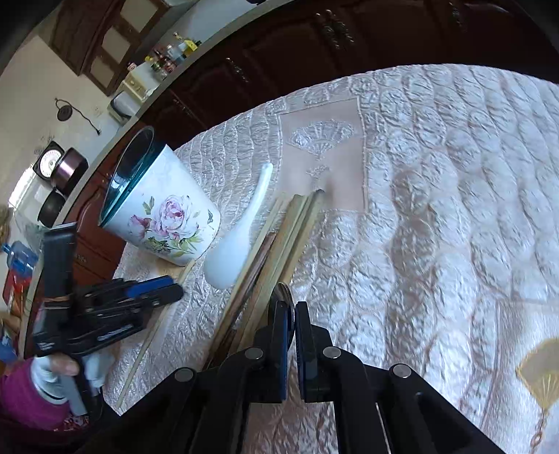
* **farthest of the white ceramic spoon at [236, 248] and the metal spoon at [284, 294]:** The white ceramic spoon.
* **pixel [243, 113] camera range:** 29.3 centimeters.
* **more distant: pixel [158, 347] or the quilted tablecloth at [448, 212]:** Pixel [158, 347].
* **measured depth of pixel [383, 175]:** 16.7 centimeters.
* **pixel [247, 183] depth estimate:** 26.7 centimeters.
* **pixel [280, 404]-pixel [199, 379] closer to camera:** Pixel [199, 379].
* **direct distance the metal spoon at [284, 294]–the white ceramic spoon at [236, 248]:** 7.9 centimeters.
